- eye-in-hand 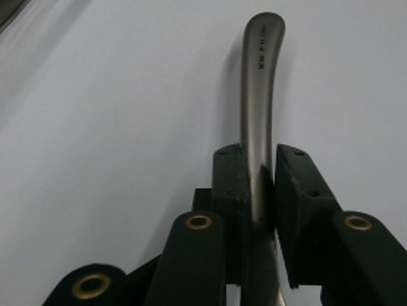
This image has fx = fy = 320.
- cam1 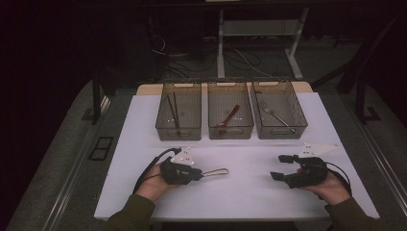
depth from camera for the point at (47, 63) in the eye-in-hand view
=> 0.166 m
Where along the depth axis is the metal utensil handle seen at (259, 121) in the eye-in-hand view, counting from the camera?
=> 0.108 m
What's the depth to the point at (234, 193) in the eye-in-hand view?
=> 0.078 m
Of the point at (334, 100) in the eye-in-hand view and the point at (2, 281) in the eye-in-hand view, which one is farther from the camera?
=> the point at (334, 100) in the eye-in-hand view
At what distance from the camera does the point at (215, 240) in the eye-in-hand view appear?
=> 0.064 m
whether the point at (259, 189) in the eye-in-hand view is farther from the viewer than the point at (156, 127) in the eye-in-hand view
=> no
